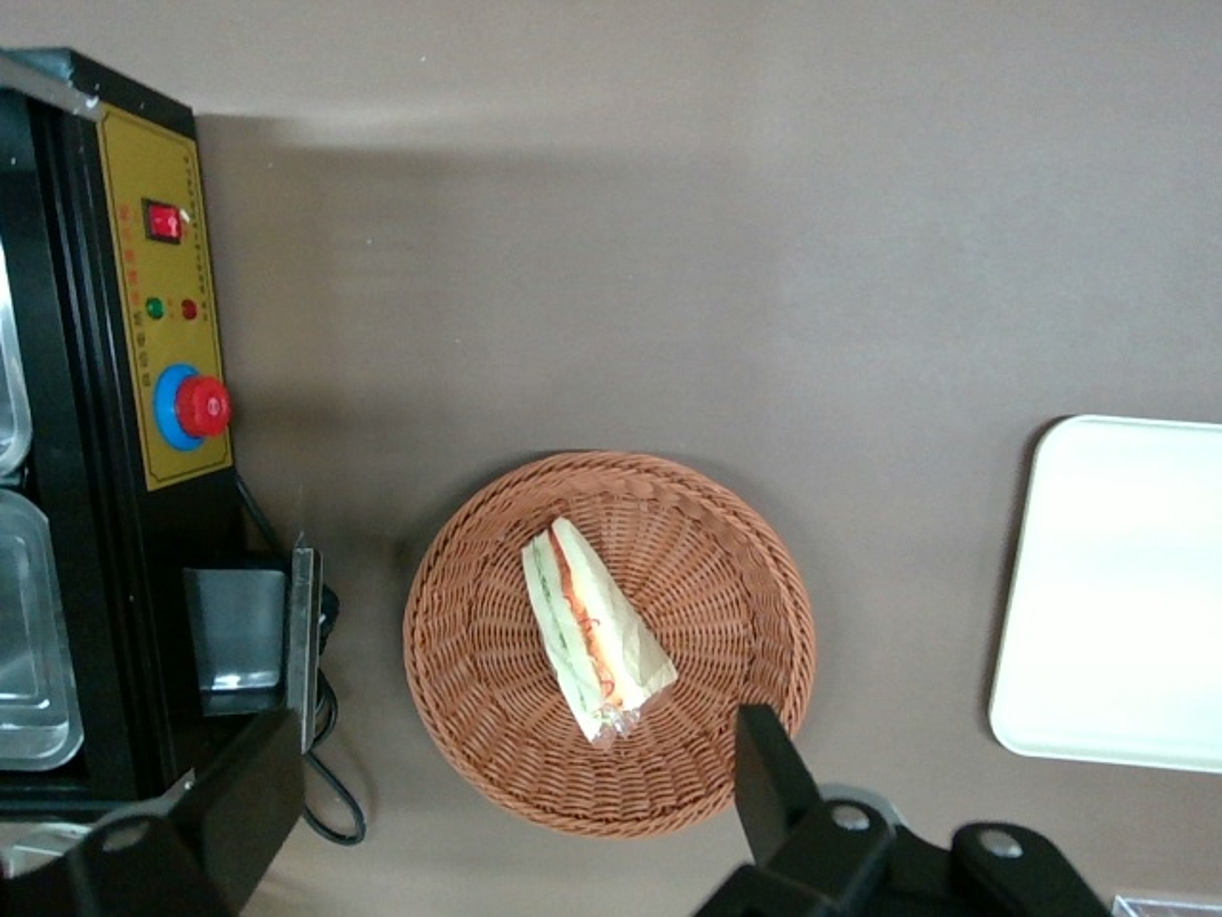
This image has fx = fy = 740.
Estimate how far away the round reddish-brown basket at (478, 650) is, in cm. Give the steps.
True span ≈ 29.0 cm
Edge pixels: (478, 786), (737, 497)
Apparent span = sqrt((737 - 478)^2 + (786 - 497)^2) = 388 px
Distance = focal length * true span / apparent span = 740 * 29.0 / 388 = 55.3 cm
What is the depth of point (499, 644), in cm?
57.5
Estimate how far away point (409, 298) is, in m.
0.544
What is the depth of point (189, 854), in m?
0.097
